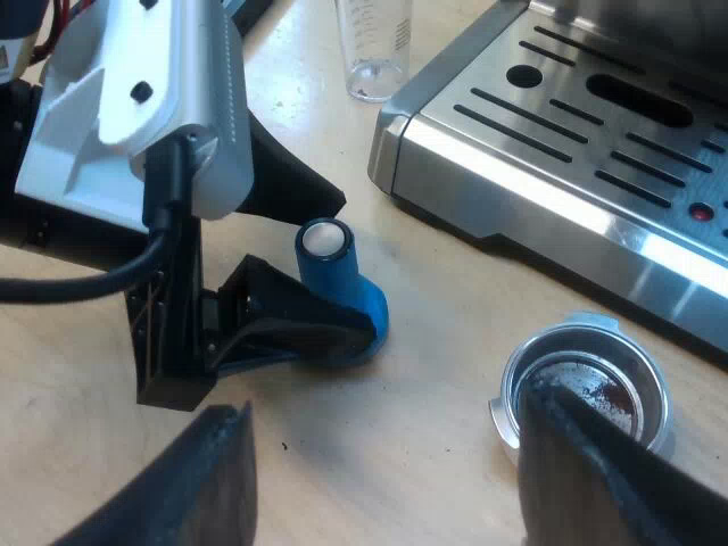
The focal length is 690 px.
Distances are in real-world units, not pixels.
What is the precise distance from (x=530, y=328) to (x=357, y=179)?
0.443 ft

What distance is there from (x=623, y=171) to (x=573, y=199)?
2.9 centimetres

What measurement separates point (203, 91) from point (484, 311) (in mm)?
203

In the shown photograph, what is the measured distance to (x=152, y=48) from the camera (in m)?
0.192

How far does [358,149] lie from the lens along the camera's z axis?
1.373 ft

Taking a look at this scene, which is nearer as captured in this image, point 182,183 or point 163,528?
point 163,528

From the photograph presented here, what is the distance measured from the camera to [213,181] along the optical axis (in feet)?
0.621

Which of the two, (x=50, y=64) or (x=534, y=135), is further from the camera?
(x=534, y=135)

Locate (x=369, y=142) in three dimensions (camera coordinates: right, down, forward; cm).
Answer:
(-0.3, -8.7, 42.2)

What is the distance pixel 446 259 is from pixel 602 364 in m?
0.118

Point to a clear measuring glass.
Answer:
(373, 46)

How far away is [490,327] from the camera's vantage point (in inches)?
13.55

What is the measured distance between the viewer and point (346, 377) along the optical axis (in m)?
0.331

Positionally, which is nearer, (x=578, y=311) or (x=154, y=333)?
(x=154, y=333)

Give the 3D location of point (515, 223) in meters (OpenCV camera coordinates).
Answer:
(0.068, -0.030, 0.335)

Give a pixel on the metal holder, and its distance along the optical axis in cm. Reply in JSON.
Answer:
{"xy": [586, 387], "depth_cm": 27.2}

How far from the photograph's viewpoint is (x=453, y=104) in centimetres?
35.4

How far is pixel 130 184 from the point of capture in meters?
0.238

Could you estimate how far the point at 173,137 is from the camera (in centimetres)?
18.2

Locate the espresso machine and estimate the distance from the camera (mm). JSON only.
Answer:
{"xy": [590, 148], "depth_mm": 334}
